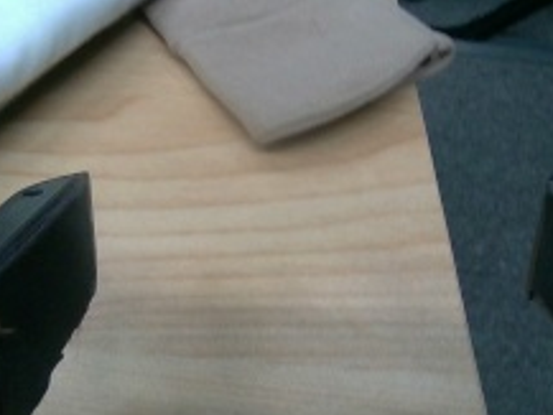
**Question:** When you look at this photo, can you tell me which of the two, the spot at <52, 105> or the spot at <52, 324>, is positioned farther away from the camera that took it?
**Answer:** the spot at <52, 105>

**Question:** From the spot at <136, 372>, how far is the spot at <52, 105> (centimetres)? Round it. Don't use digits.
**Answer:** nine centimetres

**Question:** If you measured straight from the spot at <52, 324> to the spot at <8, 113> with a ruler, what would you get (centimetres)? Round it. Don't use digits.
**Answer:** eleven centimetres

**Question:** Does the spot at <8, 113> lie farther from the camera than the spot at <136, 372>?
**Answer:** yes

